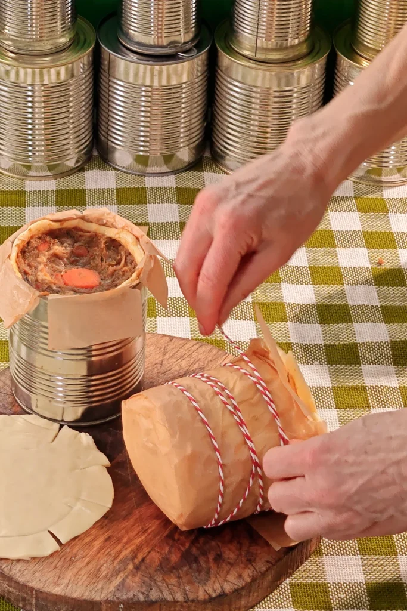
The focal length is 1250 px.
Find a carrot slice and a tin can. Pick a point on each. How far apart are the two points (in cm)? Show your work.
Carrot slice: pixel (81, 278), depth ≈ 80.3 cm
Tin can: pixel (151, 106), depth ≈ 119.0 cm
Gap across the image ≈ 17.5 cm
Depth gap = 119.0 - 80.3 = 38.7 cm
Straight-line distance = √(gap across the image² + depth gap²) = √(17.5² + 38.7²) = 42.5 cm
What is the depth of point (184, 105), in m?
1.207
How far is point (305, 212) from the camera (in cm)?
76.4
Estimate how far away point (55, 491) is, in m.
0.779
